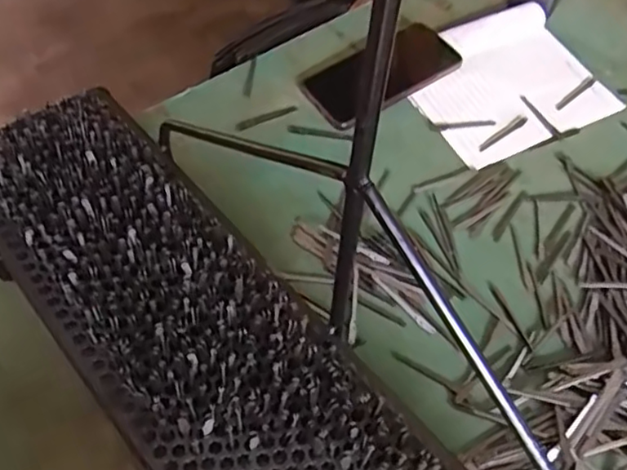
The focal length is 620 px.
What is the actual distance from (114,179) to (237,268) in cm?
12.0

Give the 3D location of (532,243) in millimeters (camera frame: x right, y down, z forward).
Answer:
(194, 8, 545)

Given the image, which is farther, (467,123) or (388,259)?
(467,123)

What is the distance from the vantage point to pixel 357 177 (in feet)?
0.931

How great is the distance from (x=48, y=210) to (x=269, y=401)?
0.692 ft

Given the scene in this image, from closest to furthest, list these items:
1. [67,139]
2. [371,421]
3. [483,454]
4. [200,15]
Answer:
[371,421] → [483,454] → [67,139] → [200,15]

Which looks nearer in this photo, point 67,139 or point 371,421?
point 371,421

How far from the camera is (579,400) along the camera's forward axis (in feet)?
1.490

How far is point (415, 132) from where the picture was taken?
0.616 m

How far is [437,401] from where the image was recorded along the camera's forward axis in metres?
0.459

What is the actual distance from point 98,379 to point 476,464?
0.861 ft

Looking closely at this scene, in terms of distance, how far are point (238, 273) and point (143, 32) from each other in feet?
4.547

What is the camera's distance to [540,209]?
0.567 meters

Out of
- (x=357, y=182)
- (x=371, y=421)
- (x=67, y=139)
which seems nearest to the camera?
(x=357, y=182)

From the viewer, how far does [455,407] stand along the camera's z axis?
17.96 inches

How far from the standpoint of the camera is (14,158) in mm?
465

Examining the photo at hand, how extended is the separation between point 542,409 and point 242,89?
0.415m

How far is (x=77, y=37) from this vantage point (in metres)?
1.593

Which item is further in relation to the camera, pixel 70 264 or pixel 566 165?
pixel 566 165

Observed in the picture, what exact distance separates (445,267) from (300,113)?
0.221 metres

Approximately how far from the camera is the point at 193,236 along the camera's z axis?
0.434 metres

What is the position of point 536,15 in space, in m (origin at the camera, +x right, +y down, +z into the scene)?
(0.257, -0.253, 0.710)

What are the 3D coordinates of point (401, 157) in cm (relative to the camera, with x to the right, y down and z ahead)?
(8.5, -7.6, 59.9)
